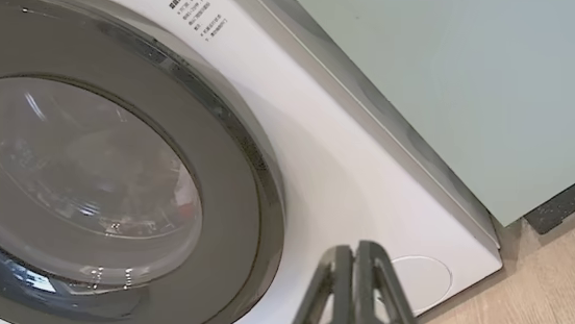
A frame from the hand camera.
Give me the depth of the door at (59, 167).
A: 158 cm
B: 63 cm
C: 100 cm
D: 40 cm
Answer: B: 63 cm
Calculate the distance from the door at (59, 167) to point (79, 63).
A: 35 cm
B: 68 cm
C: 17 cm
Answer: C: 17 cm
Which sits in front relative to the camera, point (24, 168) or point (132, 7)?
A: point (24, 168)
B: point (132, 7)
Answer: B: point (132, 7)
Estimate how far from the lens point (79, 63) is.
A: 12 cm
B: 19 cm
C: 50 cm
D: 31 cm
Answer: C: 50 cm
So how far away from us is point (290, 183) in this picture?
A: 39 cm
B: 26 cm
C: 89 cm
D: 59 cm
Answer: D: 59 cm
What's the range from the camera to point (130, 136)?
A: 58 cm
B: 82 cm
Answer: A: 58 cm
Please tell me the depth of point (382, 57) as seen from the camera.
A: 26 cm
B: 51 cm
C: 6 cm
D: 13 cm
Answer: B: 51 cm
